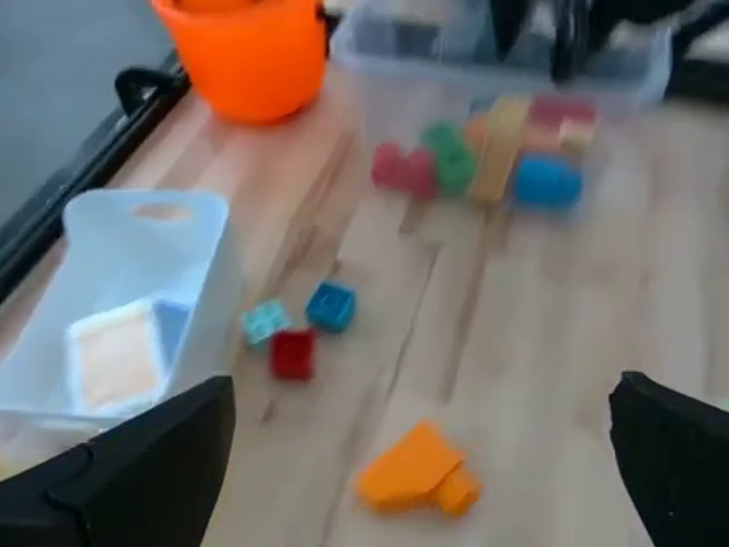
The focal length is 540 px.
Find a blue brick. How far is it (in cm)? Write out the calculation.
Position in the image: (333, 304)
Opposite edges: (321, 328), (343, 284)
Size in the image = √((343 - 321)² + (328 - 284)²) = 49 px
Actual size ≈ 4.1 cm
Distance = focal length × actual size / size in the image = 540 × 4.1 / 49 = 45.2 cm
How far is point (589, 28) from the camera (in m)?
0.37
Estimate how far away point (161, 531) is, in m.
0.08
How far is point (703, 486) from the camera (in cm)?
7.8
